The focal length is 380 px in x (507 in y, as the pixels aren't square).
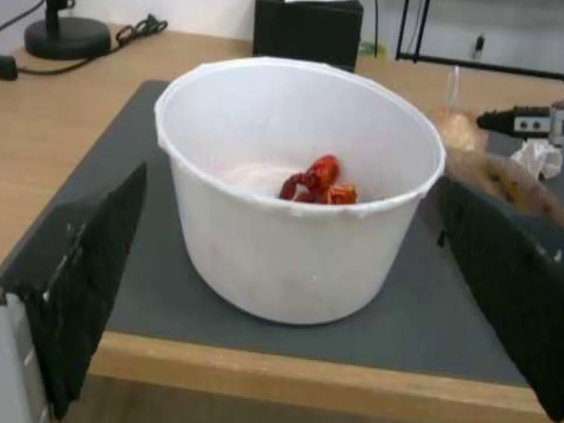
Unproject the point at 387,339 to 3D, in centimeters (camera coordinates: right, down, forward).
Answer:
(8.2, 7.4, 30.1)

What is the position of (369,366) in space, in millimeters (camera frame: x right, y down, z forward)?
(64, 84, 283)

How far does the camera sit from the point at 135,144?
1.489 feet

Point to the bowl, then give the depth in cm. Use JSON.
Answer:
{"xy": [292, 217], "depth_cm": 23.7}

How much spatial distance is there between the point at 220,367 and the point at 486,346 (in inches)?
8.14

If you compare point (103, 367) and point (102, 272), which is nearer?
point (102, 272)

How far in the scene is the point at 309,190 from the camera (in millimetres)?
375

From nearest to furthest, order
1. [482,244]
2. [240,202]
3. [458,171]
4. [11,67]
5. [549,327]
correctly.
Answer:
1. [549,327]
2. [482,244]
3. [240,202]
4. [458,171]
5. [11,67]

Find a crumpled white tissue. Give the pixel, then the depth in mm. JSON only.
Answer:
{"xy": [539, 156], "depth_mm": 488}

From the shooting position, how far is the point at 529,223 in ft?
0.308

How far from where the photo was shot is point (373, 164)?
0.375 metres

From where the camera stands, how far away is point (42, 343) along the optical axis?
72 millimetres

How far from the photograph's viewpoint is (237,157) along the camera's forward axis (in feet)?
1.382

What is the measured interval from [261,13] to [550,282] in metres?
0.668

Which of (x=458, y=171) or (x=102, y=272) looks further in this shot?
(x=458, y=171)

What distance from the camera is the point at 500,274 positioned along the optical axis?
0.322 feet

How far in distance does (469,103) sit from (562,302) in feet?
2.315

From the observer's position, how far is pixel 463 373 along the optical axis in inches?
11.32

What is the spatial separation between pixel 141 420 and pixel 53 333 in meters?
1.155
